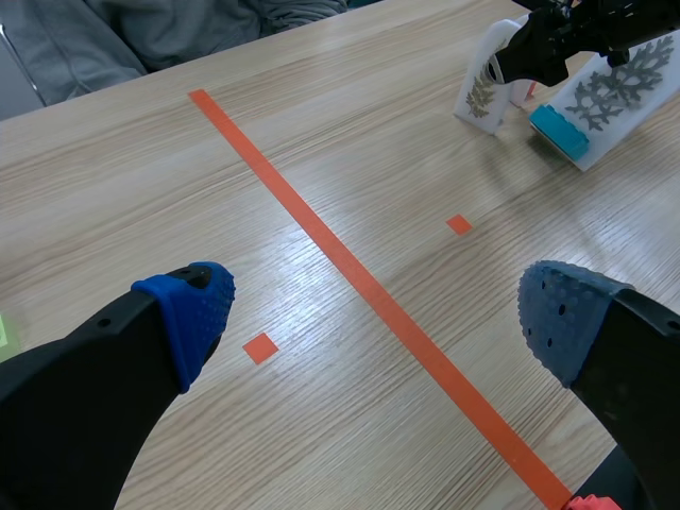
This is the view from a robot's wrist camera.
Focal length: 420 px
Operator: Please compute the straight-line distance between the surface at (170, 197) and the surface at (242, 487).
a: 42 cm b: 27 cm c: 17 cm
Robot: b
Operator: Does the surface at (106, 431) lie farther from the camera than the surface at (242, 487)?
a: No b: Yes
Robot: a
Operator: Depth estimate for the surface at (239, 264), please.
a: 21 cm b: 13 cm c: 36 cm
Robot: c
Operator: Distance of the surface at (611, 23) relative to the surface at (239, 264)?
a: 21 cm b: 36 cm c: 12 cm d: 63 cm
Robot: b
Operator: Distance of the surface at (259, 283) from camera < 76 cm?
a: No b: Yes
Robot: b
Operator: Please tell me the depth of the surface at (611, 23) as seen from the camera.
a: 66 cm b: 23 cm c: 33 cm d: 47 cm
Robot: c
Operator: Could you estimate how far the surface at (170, 197) is from the camera?
a: 40 cm b: 84 cm c: 176 cm d: 19 cm
Robot: a
